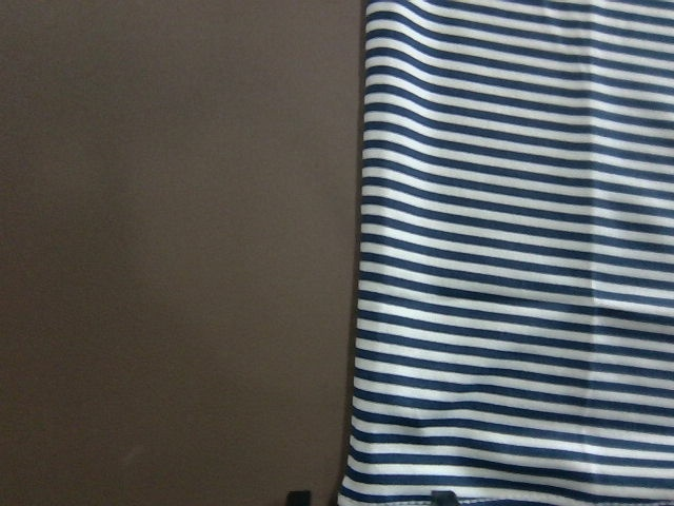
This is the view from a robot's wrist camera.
A string stretched from the surface at x=206, y=36 to the surface at x=489, y=419 would measure 16 centimeters.
The estimated depth of the surface at x=206, y=171 from the camera is 17 centimeters.
As the crow flies, the surface at x=629, y=461 to the surface at x=238, y=133 is 17 centimeters.
The distance between the lens and the surface at x=206, y=36 is 17 centimeters.
